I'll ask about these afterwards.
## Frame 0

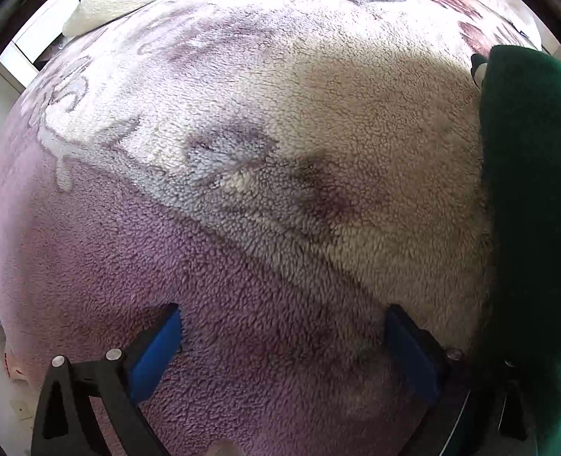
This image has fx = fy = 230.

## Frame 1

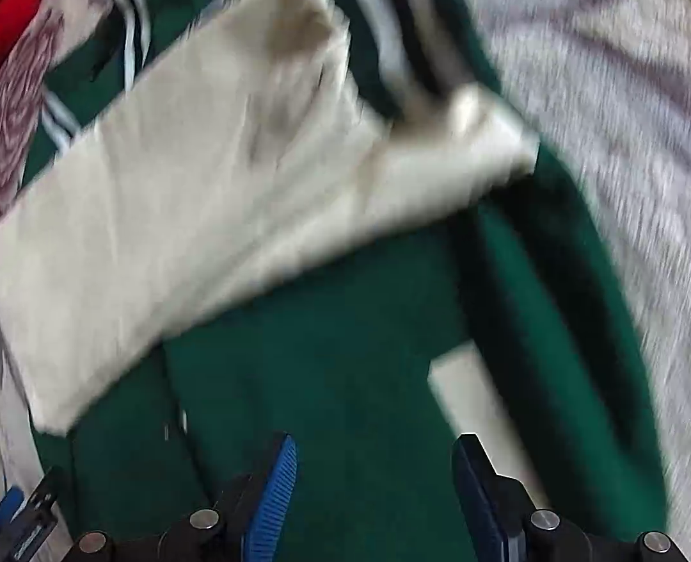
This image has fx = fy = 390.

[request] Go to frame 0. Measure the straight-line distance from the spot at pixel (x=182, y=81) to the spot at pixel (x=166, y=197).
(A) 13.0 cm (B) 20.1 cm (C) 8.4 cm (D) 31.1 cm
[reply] C
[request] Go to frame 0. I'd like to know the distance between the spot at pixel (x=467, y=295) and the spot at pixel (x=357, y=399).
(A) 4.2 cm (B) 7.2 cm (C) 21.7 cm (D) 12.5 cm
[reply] B
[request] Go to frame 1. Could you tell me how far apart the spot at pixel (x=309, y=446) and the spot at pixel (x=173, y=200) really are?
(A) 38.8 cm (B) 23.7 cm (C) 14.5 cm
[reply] C
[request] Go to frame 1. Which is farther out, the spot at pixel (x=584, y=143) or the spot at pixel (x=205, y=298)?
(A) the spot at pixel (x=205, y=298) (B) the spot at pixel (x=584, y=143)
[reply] A
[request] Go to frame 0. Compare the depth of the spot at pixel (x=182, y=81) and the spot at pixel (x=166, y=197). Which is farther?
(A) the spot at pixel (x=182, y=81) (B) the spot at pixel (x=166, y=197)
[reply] A
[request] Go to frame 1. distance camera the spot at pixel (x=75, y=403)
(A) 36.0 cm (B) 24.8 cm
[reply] B
